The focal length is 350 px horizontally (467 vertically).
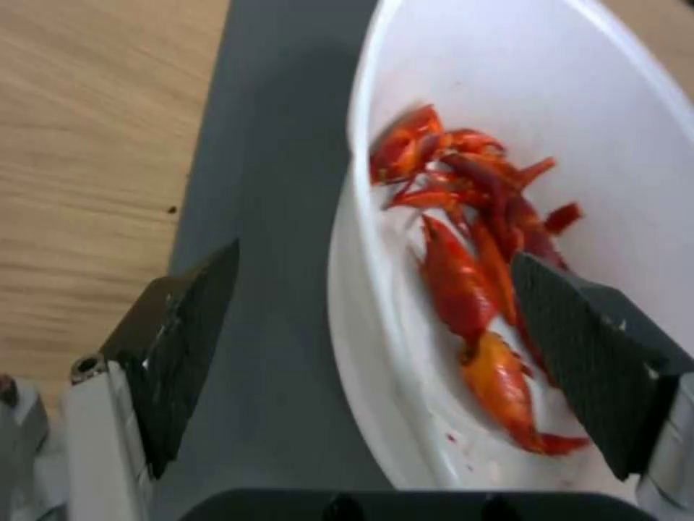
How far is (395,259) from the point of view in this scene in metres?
0.204

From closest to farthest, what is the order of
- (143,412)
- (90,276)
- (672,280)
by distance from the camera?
(143,412) → (90,276) → (672,280)

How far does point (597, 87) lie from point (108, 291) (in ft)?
0.910

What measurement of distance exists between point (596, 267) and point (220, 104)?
24.6 cm

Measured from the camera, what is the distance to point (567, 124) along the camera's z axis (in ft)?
0.714

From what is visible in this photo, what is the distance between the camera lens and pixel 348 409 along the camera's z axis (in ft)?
0.617

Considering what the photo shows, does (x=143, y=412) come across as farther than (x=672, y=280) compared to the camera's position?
No

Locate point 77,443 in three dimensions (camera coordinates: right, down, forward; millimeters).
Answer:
(-49, 25, 63)

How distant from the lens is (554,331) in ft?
0.335

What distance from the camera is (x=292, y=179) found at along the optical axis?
21.5 centimetres

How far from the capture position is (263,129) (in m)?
0.218

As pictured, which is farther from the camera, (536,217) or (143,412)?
(536,217)

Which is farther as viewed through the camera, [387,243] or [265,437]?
[387,243]

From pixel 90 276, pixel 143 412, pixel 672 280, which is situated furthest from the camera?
pixel 672 280

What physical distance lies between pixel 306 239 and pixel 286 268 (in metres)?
0.018

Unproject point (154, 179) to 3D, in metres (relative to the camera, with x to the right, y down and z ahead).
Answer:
(-0.104, -0.033, 0.187)

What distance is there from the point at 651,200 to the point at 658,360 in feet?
0.584

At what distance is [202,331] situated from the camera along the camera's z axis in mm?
101

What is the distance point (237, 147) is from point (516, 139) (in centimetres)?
17.6

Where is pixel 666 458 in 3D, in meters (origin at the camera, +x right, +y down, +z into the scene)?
(0.065, 0.030, 0.071)

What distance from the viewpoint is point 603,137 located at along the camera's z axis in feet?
0.698

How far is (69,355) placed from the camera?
154mm

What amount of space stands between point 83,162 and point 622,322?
8.91 inches
